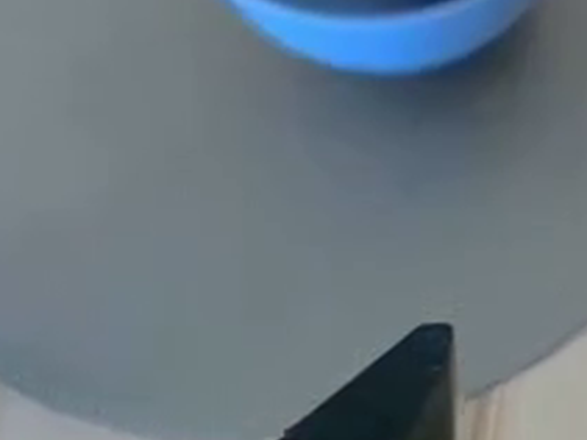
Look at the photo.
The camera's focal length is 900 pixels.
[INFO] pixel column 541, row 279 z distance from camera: 32.4 centimetres
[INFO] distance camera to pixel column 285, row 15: 30.8 centimetres
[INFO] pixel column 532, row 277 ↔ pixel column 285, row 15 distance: 12.8 centimetres
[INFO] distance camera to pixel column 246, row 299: 34.7 centimetres
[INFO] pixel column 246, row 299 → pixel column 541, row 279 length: 10.9 centimetres
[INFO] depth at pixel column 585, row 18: 36.6 centimetres
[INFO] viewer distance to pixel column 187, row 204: 36.9 centimetres
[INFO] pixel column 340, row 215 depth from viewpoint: 35.2 centimetres
